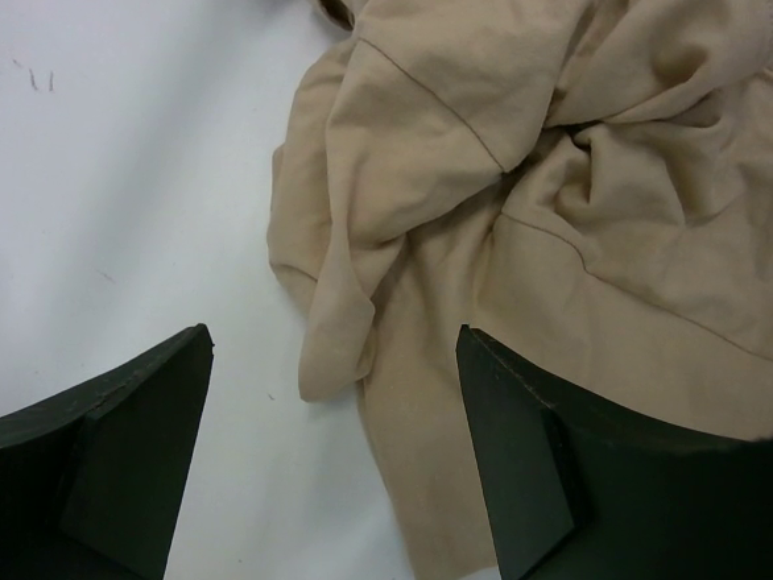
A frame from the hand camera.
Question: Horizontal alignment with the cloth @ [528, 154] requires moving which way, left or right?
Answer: right

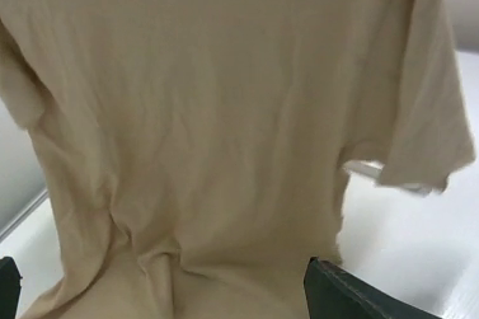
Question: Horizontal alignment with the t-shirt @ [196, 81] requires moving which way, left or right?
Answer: right

